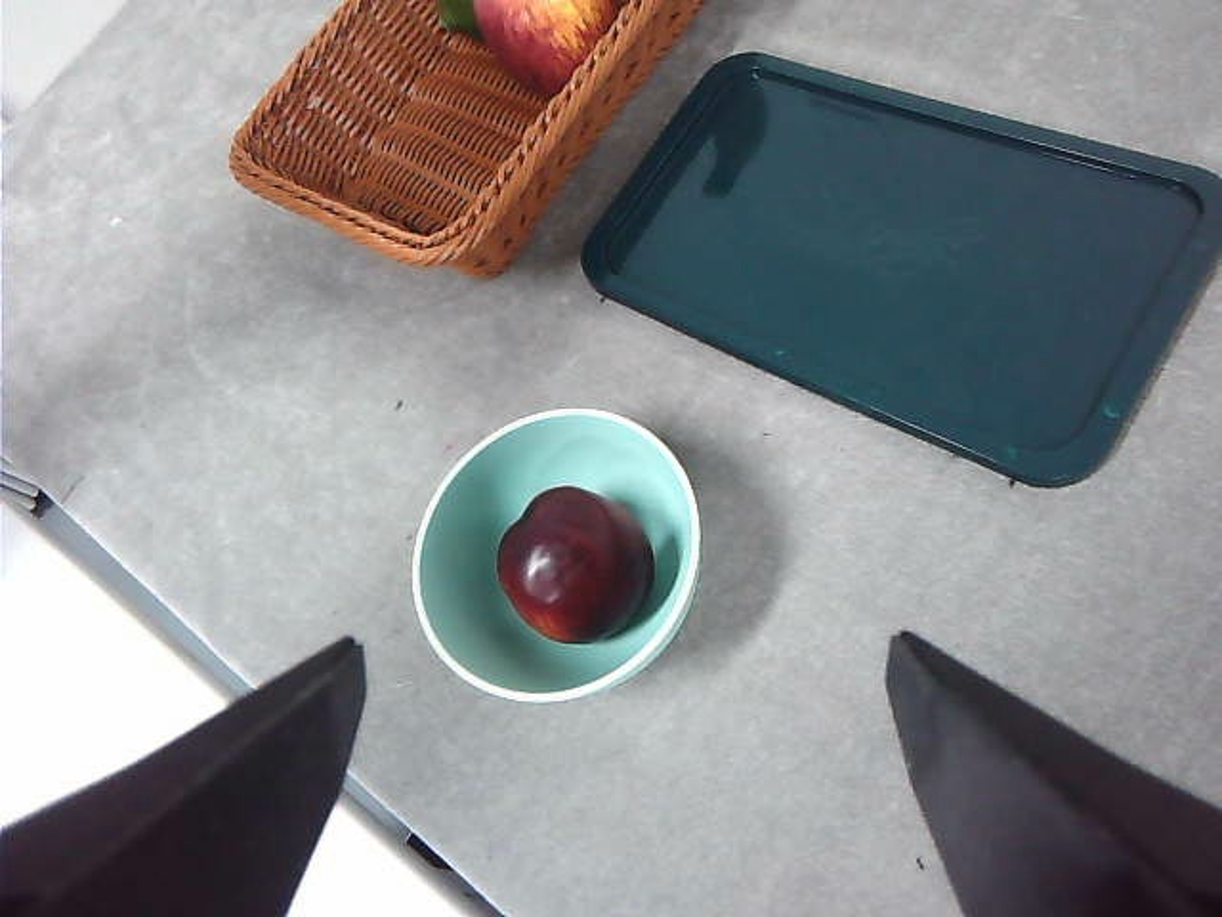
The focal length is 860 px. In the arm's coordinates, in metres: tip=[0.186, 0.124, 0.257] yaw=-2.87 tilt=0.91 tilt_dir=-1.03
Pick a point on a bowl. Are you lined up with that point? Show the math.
Bowl: at (461, 612)
Going straight down, the gripper lands at: (830, 823)
Gap right in the picture ≈ -0.144 m
Gap up in the picture ≈ 0.083 m
Picture right, in the arm's axes = (cos(yaw), sin(yaw)) = (cos(-2.87), sin(-2.87)) = (-0.963, -0.268)
Picture up, in the arm's axes = (-sin(yaw), cos(yaw)) = (0.268, -0.963)
Move = gap right × picture right + gap up × picture up = -0.144 × (-0.963, -0.268) + 0.083 × (0.268, -0.963) = (0.161, -0.041) m
Goal = tip + move = (0.186, 0.124) + (0.161, -0.041) = (0.347, 0.083) m
Distance to move = √(0.161² + (-0.041)²) = 0.166 m
Lined up (within 0.02 m)? 0.166 ≥ 0.02, so no
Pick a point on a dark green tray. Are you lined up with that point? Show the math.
Dark green tray: at (917, 251)
Going straight down, the gripper lands at: (830, 823)
Gap right in the picture ≈ 0.067 m
Gap up in the picture ≈ 0.243 m
Picture right, in the arm's axes = (cos(yaw), sin(yaw)) = (cos(-2.87), sin(-2.87)) = (-0.963, -0.268)
Picture up, in the arm's axes = (-sin(yaw), cos(yaw)) = (0.268, -0.963)
Move = gap right × picture right + gap up × picture up = 0.067 × (-0.963, -0.268) + 0.243 × (0.268, -0.963) = (0.001, -0.252) m
Goal = tip + move = (0.186, 0.124) + (0.001, -0.252) = (0.187, -0.128) m
Distance to move = √(0.001² + (-0.252)²) = 0.252 m
Lined up (within 0.02 m)? 0.252 ≥ 0.02, so no
